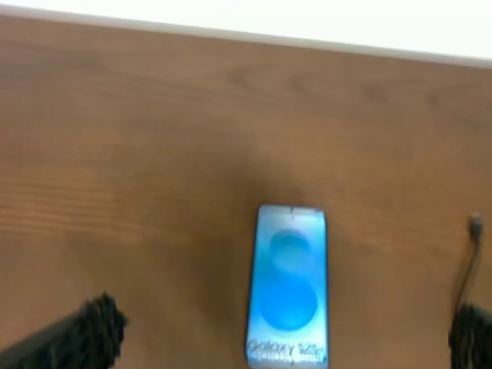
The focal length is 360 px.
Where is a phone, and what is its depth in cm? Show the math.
Location: (287, 328)
Endpoints: (251, 286), (326, 290)
Size in the image = √((326 − 251)² + (290 − 286)²) = 75 px
Real size ≈ 7.2 cm
Depth = focal length × real size / size in the image = 360 × 7.2 / 75 = 34.6 cm
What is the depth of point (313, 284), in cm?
34.8
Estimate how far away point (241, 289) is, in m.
0.35
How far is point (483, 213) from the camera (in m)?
0.43
